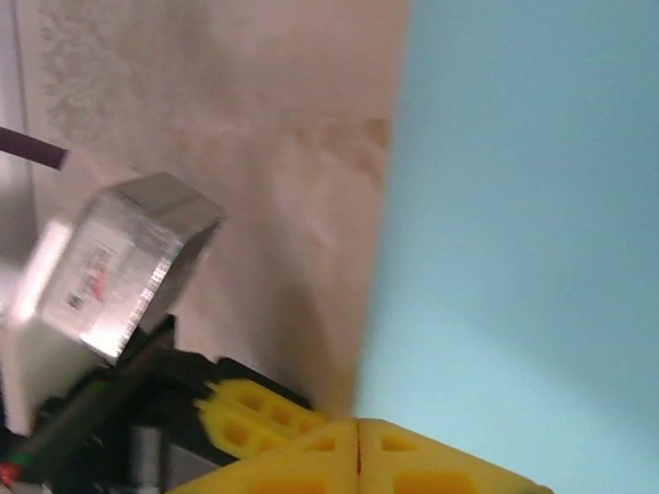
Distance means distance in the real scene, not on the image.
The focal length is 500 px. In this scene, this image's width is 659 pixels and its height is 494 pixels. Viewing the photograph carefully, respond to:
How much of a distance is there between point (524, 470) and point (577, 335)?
39mm

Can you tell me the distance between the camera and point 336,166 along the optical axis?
160mm

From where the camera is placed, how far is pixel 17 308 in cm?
12.9

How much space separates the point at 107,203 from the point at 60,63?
0.342 meters

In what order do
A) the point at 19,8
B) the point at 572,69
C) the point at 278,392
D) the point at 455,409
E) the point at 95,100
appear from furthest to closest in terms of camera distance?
the point at 19,8, the point at 95,100, the point at 278,392, the point at 455,409, the point at 572,69

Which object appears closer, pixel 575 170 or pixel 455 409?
pixel 575 170

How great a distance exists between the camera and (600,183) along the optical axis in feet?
0.321

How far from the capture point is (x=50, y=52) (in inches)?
16.38

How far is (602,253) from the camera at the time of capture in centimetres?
9.9

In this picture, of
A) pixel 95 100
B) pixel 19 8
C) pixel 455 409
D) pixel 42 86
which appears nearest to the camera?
pixel 455 409

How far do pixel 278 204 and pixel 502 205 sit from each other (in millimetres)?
94

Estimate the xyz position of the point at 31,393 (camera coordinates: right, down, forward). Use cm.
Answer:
(-8.3, 4.1, 14.1)

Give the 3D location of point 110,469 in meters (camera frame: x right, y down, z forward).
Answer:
(-0.062, 0.063, 0.142)

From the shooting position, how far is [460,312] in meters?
0.129

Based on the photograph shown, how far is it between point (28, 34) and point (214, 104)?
14.18 inches

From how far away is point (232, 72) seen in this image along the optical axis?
202 millimetres

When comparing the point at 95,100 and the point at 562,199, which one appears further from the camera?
the point at 95,100

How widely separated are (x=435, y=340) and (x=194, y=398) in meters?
0.079

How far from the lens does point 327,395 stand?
0.179 m

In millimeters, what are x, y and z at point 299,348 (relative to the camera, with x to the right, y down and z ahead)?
(-11, 39, 189)

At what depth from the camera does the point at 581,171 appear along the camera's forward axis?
0.101 m

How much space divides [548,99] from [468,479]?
7.9 centimetres

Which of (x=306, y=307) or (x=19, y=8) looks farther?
(x=19, y=8)
